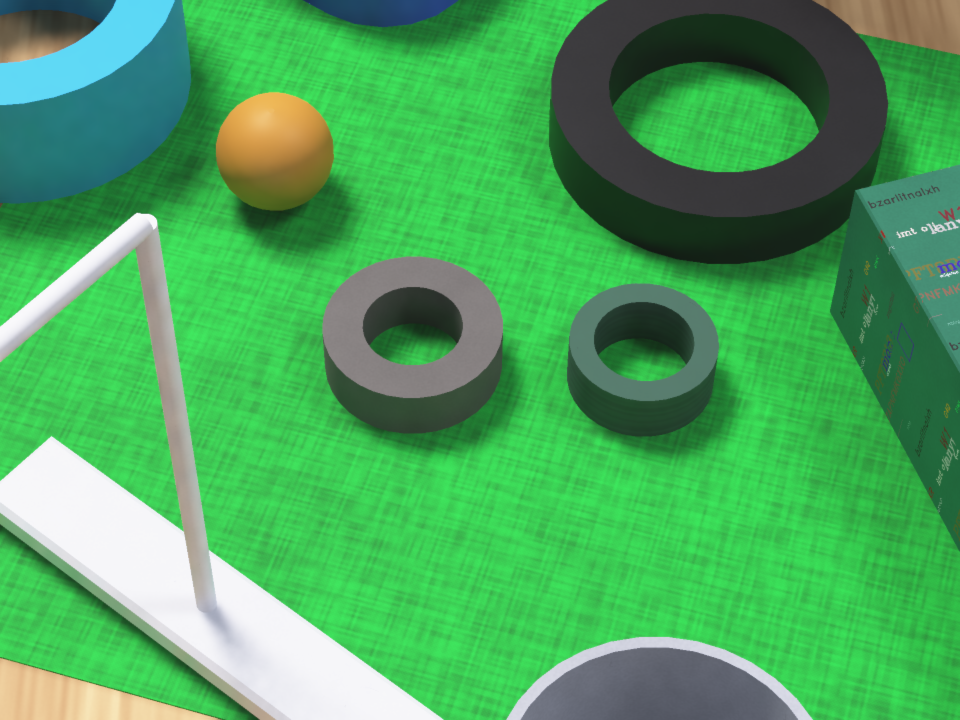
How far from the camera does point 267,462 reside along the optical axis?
0.713m

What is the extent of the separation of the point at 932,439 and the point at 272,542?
0.204 meters

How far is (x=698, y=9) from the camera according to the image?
2.641 feet

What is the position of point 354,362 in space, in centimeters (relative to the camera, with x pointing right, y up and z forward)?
(-4.0, -0.1, 71.3)

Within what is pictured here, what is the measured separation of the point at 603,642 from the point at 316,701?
89 millimetres

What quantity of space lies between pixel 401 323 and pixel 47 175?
0.133 meters

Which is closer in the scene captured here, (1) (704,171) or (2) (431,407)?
(2) (431,407)

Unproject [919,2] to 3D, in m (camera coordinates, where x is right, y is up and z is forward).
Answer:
(0.164, 0.133, 0.844)

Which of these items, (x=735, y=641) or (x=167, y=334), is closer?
(x=167, y=334)

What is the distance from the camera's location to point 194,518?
0.626 m

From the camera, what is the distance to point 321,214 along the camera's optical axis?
0.776m

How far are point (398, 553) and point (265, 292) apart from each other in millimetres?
113

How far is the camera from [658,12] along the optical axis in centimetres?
80.4

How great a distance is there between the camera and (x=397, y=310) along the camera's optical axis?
740 millimetres

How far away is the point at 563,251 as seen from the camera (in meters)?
0.767

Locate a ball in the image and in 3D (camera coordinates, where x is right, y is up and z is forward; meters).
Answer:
[274, 151], at (-0.068, 0.069, 0.747)

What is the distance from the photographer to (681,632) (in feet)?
2.219
